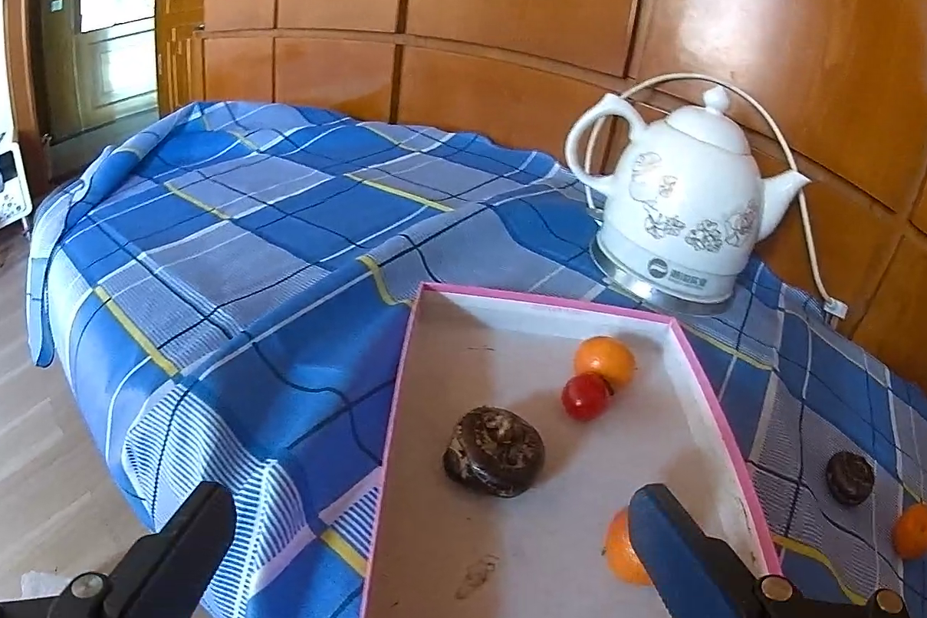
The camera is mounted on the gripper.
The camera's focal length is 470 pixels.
If the picture were rotated 270 degrees clockwise, would the dark brown fruit at pixel <496, 454> appear below or above the white floral kettle? below
Would a person facing the camera need to reach to their left to get the orange at pixel <624, 564>? yes
Nudge the white floral kettle a little leftward in the picture: are the dark brown fruit at pixel <496, 454> and the white floral kettle then closer together or further apart? closer together
In standard image coordinates, where y grows downward, which of the orange at pixel <624, 564> or the white floral kettle has the larger y value? the orange
If a marble started at the orange at pixel <624, 564> and rolled straight toward the left edge of the photo, would it cross the photo's centre line? yes
For a time-of-flight sensor at the lens, would the dark brown fruit at pixel <496, 454> or the white floral kettle return its echo later? Answer the white floral kettle or the dark brown fruit at pixel <496, 454>. the white floral kettle
